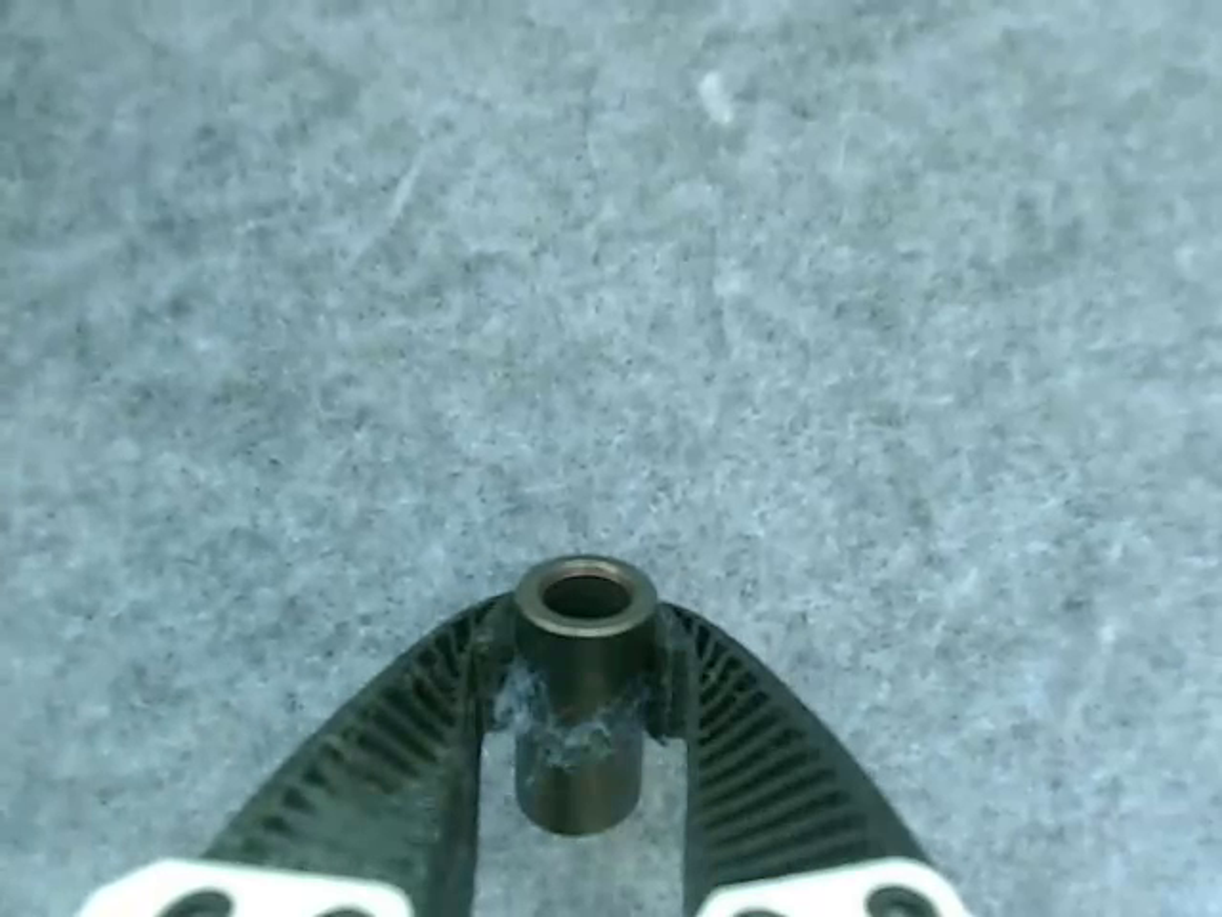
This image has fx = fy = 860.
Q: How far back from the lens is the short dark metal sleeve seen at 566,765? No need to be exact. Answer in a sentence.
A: The distance from the camera to the short dark metal sleeve seen at 566,765 is 11 cm.
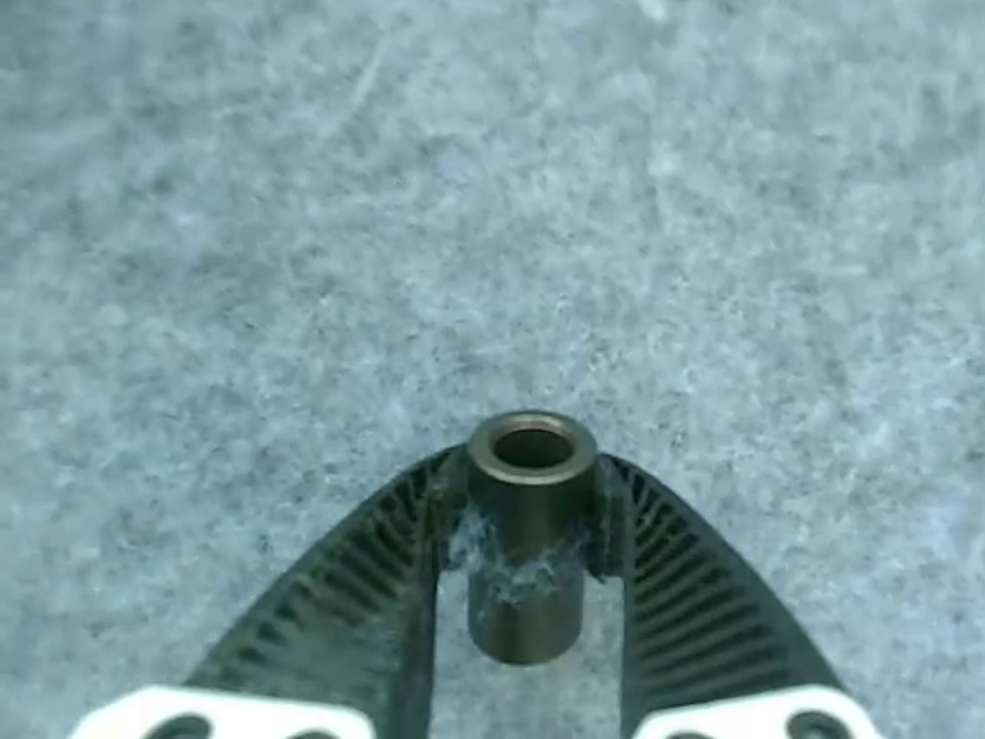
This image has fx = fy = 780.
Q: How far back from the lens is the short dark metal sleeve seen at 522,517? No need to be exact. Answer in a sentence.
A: The distance from the camera to the short dark metal sleeve seen at 522,517 is 11 cm.
